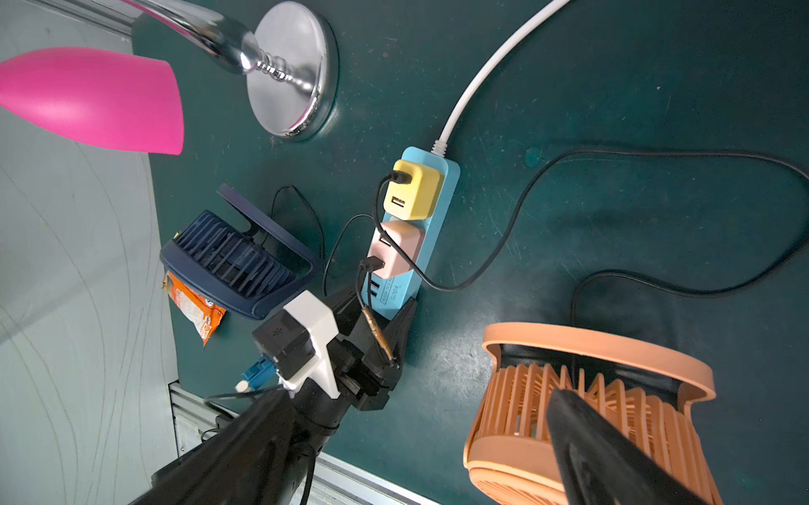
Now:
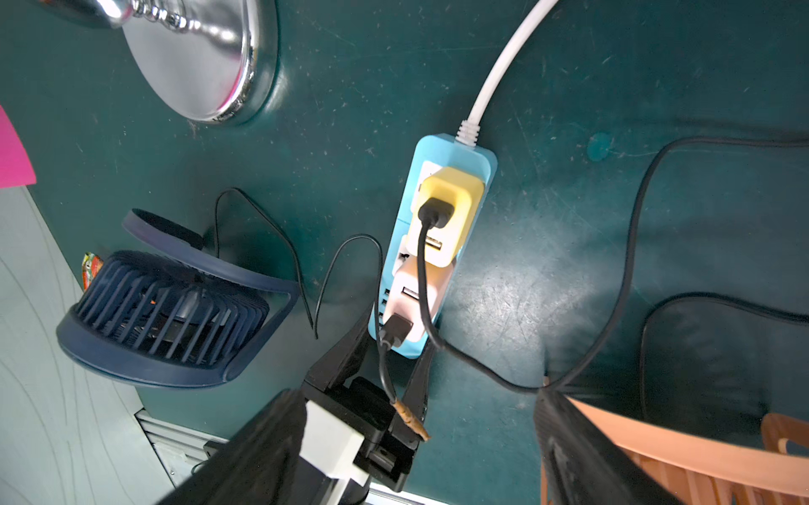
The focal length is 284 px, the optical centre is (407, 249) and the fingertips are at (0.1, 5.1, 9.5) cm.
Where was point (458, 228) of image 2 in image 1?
[414, 191]
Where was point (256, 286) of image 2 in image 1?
[291, 247]
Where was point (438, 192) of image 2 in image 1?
[403, 168]
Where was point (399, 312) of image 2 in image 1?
[376, 254]
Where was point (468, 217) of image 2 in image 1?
[423, 188]
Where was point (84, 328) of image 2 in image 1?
[178, 247]
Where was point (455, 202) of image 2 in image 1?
[413, 174]
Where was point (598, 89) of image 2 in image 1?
[530, 118]
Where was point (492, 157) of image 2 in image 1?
[453, 163]
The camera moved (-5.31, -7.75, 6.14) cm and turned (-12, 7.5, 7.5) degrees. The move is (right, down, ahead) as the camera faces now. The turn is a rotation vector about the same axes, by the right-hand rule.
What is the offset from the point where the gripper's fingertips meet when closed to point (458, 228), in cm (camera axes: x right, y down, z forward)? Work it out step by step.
In image 1: (414, 191)
Lens distortion: small
Corrected for the turn = (414, 191) rotated by (12, -7.5, -7.5) degrees = (364, 127)
Parallax in y = 127 - 228 = -101 px
Pixels from centre = 127 - 249 = -122 px
Depth = (focal length × move down - pixels from centre × move ahead) / parallax = (284 × (-7.75) - (-122) × 6.14) / (-101) = (-2201 - (-749.08)) / (-101) = -1451.92 / (-101) = 14.4 cm
Right of the camera = (x - centre x) × depth / focal length = (458 - 407) × 14.4 / 284 = 2.6 cm
Down from the camera = (y - centre y) × depth / focal length = (228 - 249) × 14.4 / 284 = -1.1 cm
From the fingertips = (right, down, depth) - fingertips = (2.6, -1.1, 14.4) - (0.1, 5.1, 9.5) = (2.5, -6.2, 4.9) cm
Between the fingers? no
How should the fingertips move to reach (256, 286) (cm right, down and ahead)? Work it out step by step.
In image 1: (291, 247)
Lens distortion: small
Corrected for the turn = (291, 247) rotated by (12, -7.5, -7.5) degrees = (239, 204)
Parallax in y = 204 - 286 = -82 px
Pixels from centre = 204 - 249 = -45 px
Depth = (focal length × move down - pixels from centre × move ahead) / parallax = (284 × (-7.75) - (-45) × 6.14) / (-82) = (-2201 - (-276.3)) / (-82) = -1924.7 / (-82) = 23.5 cm
Right of the camera ≈ -12.6 cm
Down from the camera ≈ 2.9 cm
From the fingertips = (right, down, depth) - fingertips = (-12.6, 2.9, 23.5) - (0.1, 5.1, 9.5) = (-12.7, -2.2, 14.0) cm
Between the fingers? no
